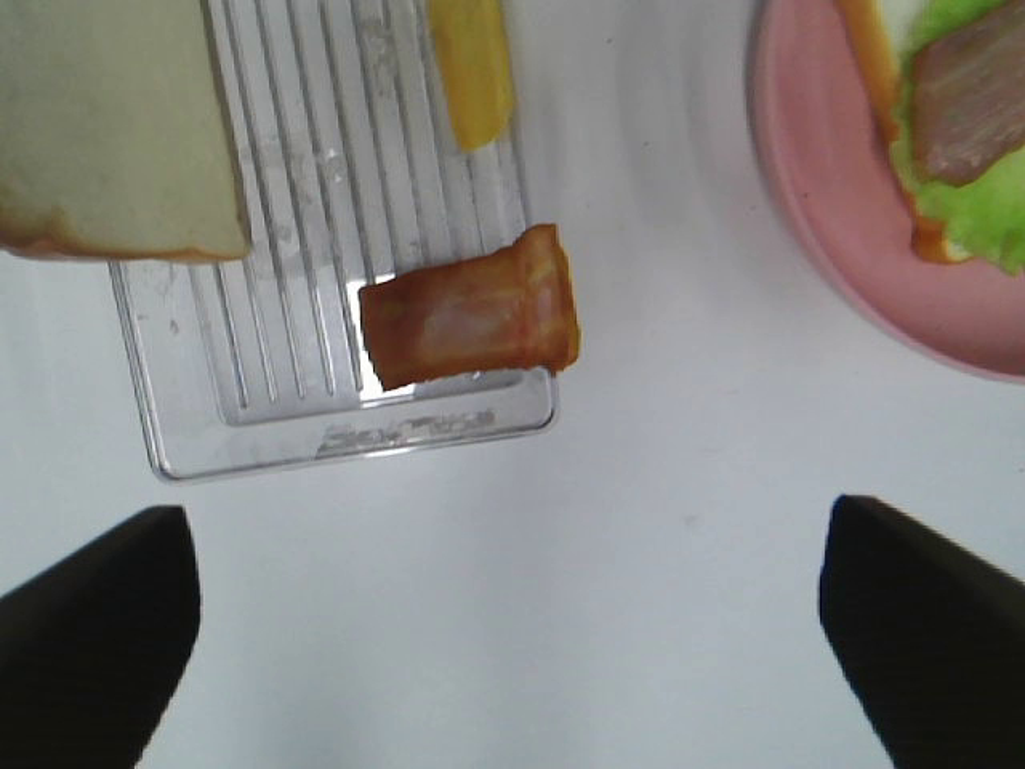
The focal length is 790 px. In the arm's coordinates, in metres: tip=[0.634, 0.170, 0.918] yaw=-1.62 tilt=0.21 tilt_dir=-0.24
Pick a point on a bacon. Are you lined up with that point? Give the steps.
Bacon: pixel (497, 311)
Where the gripper would land: (481, 359)
Offset right in the image ~ 0.006 m
Offset up in the image ~ 0.018 m
Image right, in the arm's axes = (cos(yaw), sin(yaw)) = (cos(-1.62), sin(-1.62)) = (-0.049, -0.999)
Image up, in the arm's axes = (-sin(yaw), cos(yaw)) = (0.999, -0.049)
Move = offset right * image right + offset up * image up = 0.006 * (-0.049, -0.999) + 0.018 * (0.999, -0.049) = (0.018, -0.007) m
New position = tip + move = (0.634, 0.170) + (0.018, -0.007) = (0.652, 0.163) m
Distance to move = sqrt(0.018**2 + (-0.007)**2) = 0.019 m
Lined up (within 0.02 m)? 0.019 < 0.02, so yes
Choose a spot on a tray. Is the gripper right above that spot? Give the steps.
Tray: pixel (253, 377)
Where the gripper would land: (481, 359)
Offset right in the image ~ -0.086 m
Offset up in the image ~ -0.009 m
Image right, in the arm's axes = (cos(yaw), sin(yaw)) = (cos(-1.62), sin(-1.62)) = (-0.049, -0.999)
Image up, in the arm's axes = (-sin(yaw), cos(yaw)) = (0.999, -0.049)
Move = offset right * image right + offset up * image up = -0.086 * (-0.049, -0.999) + (-0.009) * (0.999, -0.049) = (-0.005, 0.086) m
New position = tip + move = (0.634, 0.170) + (-0.005, 0.086) = (0.629, 0.256) m
Distance to move = sqrt((-0.005)**2 + 0.086**2) = 0.086 m
Lined up (within 0.02 m)? 0.086 >= 0.02, so no
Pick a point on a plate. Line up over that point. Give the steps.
Plate: pixel (958, 313)
Where the gripper would land: (481, 359)
Offset right in the image ~ 0.180 m
Offset up in the image ~ 0.020 m
Image right, in the arm's axes = (cos(yaw), sin(yaw)) = (cos(-1.62), sin(-1.62)) = (-0.049, -0.999)
Image up, in the arm's axes = (-sin(yaw), cos(yaw)) = (0.999, -0.049)
Move = offset right * image right + offset up * image up = 0.180 * (-0.049, -0.999) + 0.020 * (0.999, -0.049) = (0.011, -0.181) m
New position = tip + move = (0.634, 0.170) + (0.011, -0.181) = (0.645, -0.011) m
Distance to move = sqrt(0.011**2 + (-0.181)**2) = 0.181 m
Lined up before the move (within 0.02 m)? 0.181 >= 0.02, so no
